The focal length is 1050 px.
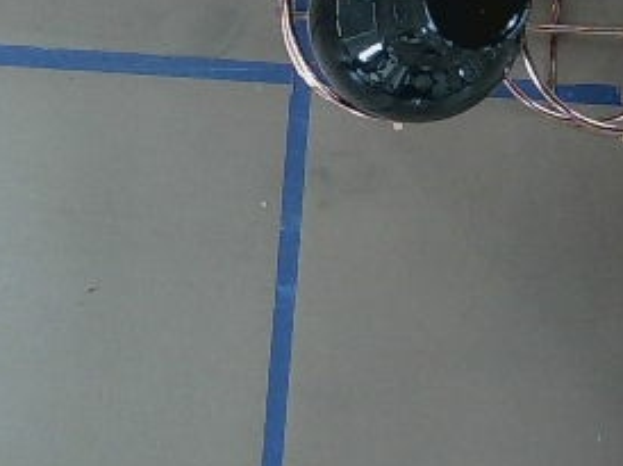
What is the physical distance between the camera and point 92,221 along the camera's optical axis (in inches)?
19.73

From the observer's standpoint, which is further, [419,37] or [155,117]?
[155,117]

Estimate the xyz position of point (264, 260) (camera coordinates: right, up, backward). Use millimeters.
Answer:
(-22, -13, -506)

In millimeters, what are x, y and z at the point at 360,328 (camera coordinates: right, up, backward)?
(23, -45, -512)

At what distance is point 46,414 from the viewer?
516 mm

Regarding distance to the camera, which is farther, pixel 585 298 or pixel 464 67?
pixel 585 298

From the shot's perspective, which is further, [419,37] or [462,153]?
[462,153]

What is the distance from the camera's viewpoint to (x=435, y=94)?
1.069 feet

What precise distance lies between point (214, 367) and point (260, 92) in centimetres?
13.3

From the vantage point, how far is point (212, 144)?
496mm

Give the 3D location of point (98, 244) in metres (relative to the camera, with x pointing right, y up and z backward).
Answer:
(-0.101, -0.005, -0.503)

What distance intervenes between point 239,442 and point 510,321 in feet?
0.466

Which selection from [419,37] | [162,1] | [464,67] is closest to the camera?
[419,37]

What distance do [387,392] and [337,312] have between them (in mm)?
46

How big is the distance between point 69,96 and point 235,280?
0.385 feet

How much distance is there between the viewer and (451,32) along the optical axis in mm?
241

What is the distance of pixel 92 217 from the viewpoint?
0.501 meters

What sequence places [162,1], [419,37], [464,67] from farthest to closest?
[162,1]
[464,67]
[419,37]

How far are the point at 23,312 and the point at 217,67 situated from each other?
5.85 inches

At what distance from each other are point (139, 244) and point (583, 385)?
0.733 feet

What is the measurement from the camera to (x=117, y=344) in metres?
0.511

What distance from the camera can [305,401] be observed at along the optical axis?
51.7 centimetres

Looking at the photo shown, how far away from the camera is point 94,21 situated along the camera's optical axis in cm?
48.5
